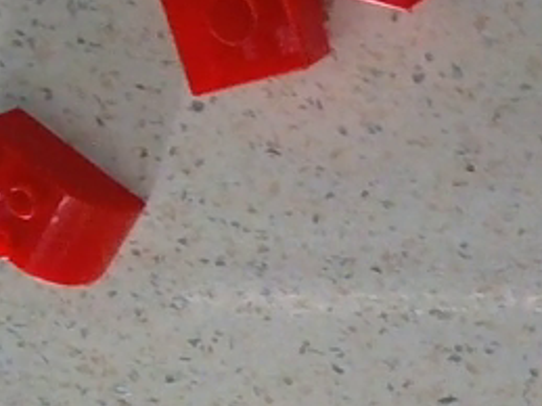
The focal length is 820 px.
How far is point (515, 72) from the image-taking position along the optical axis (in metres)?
0.198

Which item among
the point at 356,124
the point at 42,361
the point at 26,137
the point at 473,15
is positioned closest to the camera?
the point at 473,15

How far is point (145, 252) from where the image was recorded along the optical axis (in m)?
0.255

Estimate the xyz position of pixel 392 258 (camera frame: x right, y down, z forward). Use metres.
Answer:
(0.034, 0.016, 0.227)

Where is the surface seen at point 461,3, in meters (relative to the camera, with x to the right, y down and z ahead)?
(0.047, -0.049, 0.197)

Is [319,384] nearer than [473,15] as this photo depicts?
No

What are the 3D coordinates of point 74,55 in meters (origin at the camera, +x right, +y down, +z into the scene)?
(-0.054, -0.041, 0.240)

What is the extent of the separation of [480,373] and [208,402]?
0.089 m

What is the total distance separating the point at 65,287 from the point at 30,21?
0.082 meters

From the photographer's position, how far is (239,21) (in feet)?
0.641

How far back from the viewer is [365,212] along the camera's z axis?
22.5cm

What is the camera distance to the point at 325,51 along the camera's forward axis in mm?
204

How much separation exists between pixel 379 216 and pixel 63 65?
99 millimetres

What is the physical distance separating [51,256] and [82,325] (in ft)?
0.123

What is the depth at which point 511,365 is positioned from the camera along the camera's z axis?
22.6cm

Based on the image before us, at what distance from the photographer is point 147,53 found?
23.2 cm

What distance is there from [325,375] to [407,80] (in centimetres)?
9.5

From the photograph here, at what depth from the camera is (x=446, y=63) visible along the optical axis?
20.3 centimetres

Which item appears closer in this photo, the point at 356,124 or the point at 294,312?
the point at 356,124

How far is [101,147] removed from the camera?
0.813 ft

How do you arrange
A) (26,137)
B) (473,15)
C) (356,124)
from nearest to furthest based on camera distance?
(473,15)
(356,124)
(26,137)

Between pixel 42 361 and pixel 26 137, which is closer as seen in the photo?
pixel 26 137

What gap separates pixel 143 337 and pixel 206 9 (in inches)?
4.51
